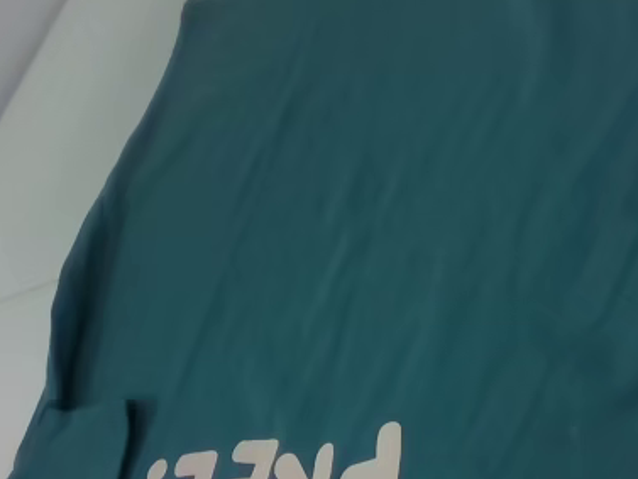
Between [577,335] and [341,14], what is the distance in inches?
14.88

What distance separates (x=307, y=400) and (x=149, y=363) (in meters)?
0.153

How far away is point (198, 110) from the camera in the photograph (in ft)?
2.516

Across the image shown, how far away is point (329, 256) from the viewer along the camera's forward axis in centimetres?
53.2

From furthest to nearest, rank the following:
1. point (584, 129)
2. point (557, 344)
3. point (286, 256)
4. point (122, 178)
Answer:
point (122, 178), point (286, 256), point (584, 129), point (557, 344)

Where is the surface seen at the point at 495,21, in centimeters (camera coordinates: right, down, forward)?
(9.5, -11.8, 56.0)

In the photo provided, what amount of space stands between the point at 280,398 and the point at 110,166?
1.317 feet

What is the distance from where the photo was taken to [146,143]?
79.7 cm

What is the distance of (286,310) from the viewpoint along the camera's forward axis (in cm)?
52.7

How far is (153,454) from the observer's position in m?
0.533

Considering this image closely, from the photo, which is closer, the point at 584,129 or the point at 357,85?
the point at 584,129

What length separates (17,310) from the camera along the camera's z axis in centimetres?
78.8

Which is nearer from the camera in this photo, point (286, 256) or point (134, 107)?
point (286, 256)

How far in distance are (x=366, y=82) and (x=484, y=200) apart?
0.174m

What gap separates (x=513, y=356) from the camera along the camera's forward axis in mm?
399

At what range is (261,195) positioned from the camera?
625mm

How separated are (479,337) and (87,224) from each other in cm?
39.8

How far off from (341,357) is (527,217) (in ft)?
0.352

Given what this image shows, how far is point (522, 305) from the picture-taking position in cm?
41.3

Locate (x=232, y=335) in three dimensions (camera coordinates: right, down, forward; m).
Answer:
(-0.046, 0.052, 0.548)

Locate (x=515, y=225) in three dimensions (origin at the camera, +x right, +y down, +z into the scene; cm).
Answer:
(8.5, -0.6, 44.6)

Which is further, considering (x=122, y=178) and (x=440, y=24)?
(x=122, y=178)

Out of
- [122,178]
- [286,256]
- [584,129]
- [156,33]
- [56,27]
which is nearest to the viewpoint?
[584,129]
